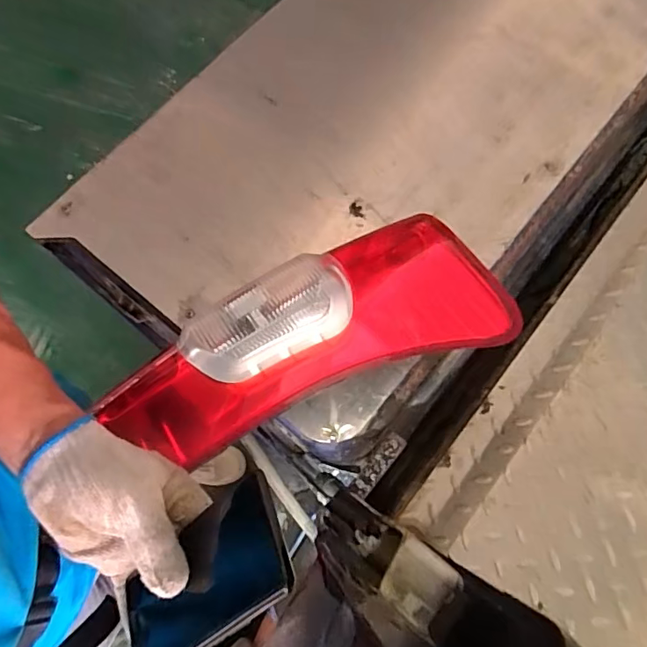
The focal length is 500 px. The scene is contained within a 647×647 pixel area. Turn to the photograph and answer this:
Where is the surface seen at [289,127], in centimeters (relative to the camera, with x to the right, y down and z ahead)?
(-4.6, -26.7, 68.7)

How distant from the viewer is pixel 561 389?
0.561 meters

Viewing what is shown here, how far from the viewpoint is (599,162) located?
697 mm

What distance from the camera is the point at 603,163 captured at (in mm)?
710

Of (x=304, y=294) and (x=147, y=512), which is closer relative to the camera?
(x=147, y=512)

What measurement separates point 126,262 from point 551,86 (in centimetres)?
62.8

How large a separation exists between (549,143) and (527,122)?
0.046 m

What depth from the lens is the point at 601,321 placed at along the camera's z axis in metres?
0.588

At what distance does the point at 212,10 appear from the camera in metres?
1.677

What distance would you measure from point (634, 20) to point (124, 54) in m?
1.505

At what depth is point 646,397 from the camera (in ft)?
1.807

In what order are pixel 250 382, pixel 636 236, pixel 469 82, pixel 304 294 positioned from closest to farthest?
pixel 250 382 < pixel 304 294 < pixel 636 236 < pixel 469 82

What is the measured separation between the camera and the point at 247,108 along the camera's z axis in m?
0.691

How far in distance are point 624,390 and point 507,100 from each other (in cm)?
41.4

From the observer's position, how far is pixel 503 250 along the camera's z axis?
2.011 feet

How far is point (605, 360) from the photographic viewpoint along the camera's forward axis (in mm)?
570

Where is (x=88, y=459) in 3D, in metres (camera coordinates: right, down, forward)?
(-0.153, 0.088, 0.327)

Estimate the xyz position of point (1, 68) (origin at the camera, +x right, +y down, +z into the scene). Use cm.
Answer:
(-106.5, -84.4, 166.4)

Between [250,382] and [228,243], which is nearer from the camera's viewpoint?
[250,382]

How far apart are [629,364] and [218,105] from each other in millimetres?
613

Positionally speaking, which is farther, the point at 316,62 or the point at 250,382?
the point at 316,62

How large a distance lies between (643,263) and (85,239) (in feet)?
2.236

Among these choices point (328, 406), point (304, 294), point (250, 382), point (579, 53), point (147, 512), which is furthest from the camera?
point (579, 53)
